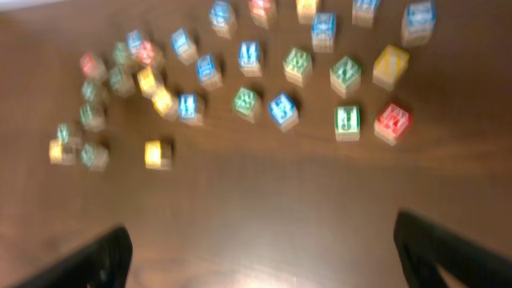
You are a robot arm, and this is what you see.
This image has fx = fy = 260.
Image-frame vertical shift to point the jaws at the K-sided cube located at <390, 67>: Up
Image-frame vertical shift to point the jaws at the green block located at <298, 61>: Up
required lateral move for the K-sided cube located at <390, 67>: Right
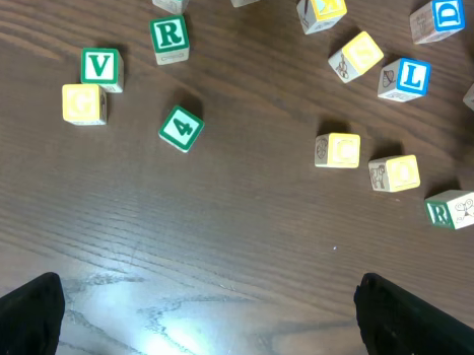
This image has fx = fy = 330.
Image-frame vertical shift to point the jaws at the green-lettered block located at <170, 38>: Up
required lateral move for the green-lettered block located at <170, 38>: Left
